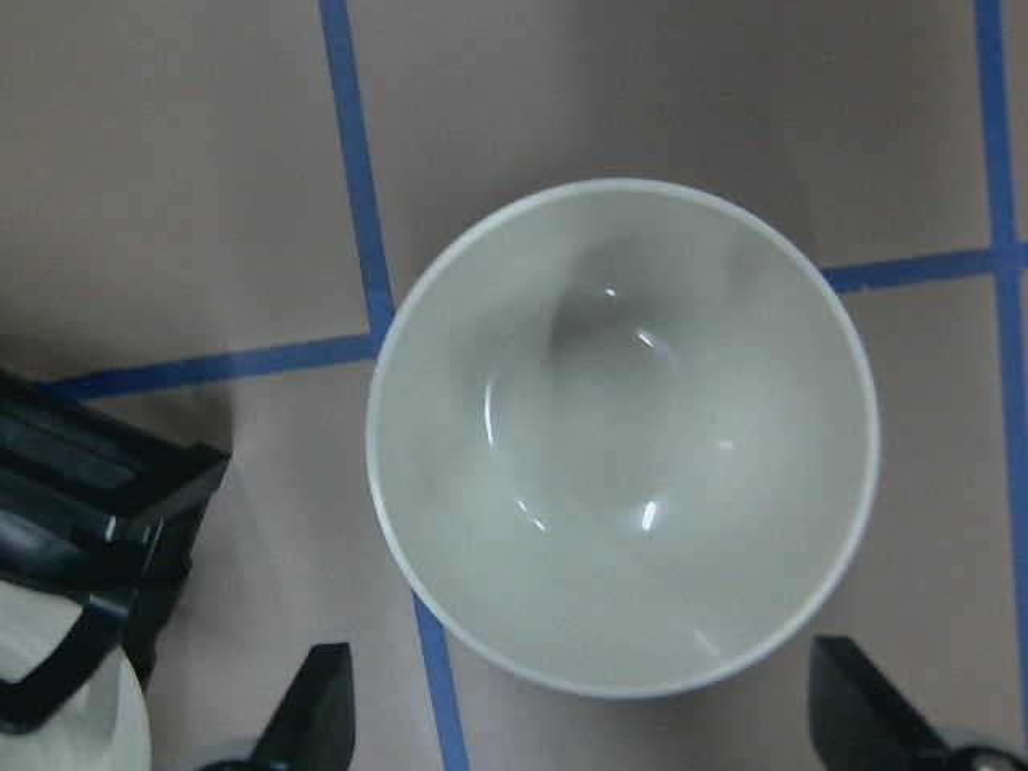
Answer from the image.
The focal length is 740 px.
Edge to edge, the bowl at 622,408 spans 150 millimeters.
